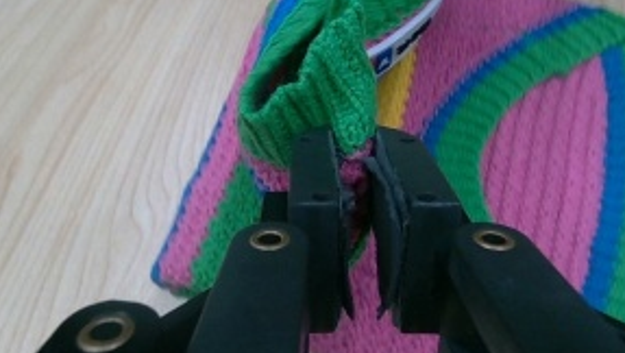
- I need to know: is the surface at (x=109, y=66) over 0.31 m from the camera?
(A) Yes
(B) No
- B
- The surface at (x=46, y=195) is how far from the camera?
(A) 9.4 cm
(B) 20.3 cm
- B
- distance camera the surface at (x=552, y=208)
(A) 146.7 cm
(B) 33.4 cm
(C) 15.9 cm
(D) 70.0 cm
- C
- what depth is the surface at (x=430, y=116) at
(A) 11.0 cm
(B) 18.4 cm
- B
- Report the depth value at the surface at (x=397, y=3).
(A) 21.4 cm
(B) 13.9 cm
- B
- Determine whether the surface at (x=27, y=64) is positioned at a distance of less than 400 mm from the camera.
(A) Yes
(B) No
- A
